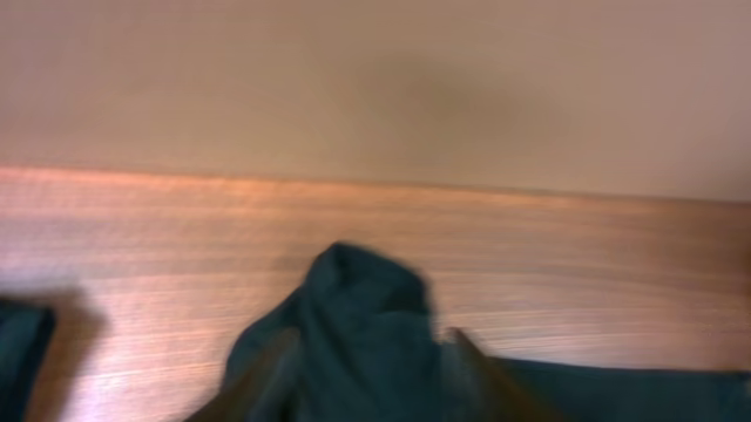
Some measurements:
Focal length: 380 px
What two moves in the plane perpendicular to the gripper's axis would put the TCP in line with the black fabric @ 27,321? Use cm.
22.3 left and 9.7 down
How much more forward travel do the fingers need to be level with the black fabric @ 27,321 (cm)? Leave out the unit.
11.4
